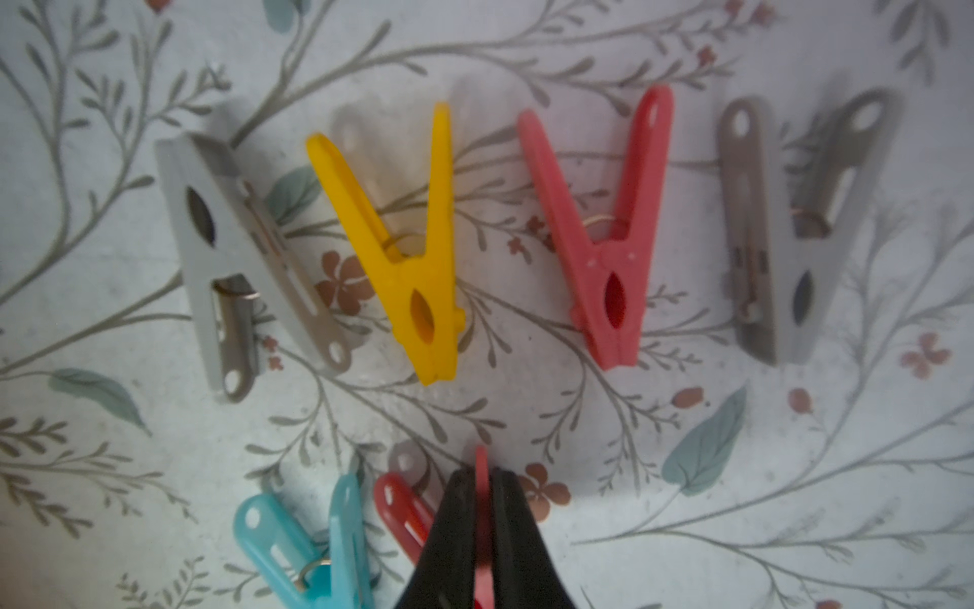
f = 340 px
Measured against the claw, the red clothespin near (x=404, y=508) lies left.
